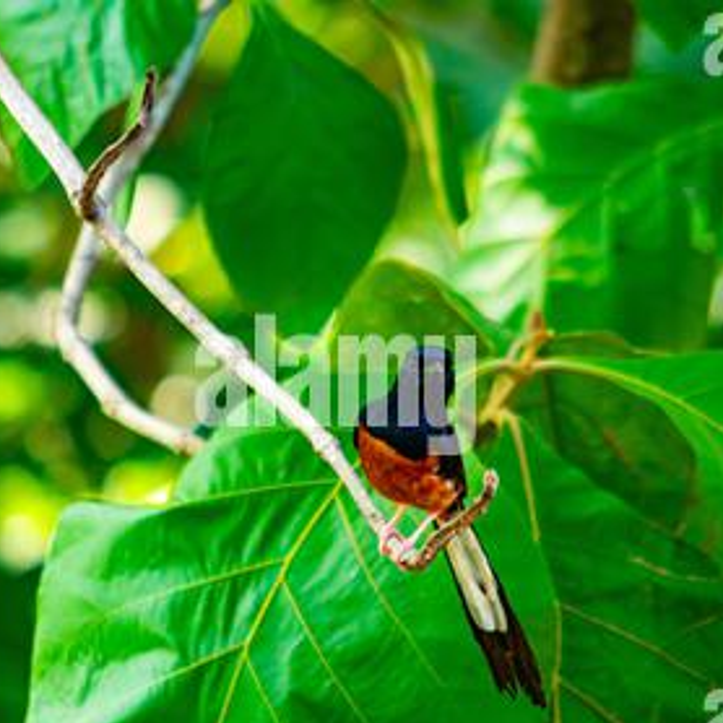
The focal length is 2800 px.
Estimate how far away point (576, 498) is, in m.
1.769
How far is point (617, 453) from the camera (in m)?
1.866
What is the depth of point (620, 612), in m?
1.785
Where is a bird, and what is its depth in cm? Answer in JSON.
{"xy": [440, 490], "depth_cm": 134.8}
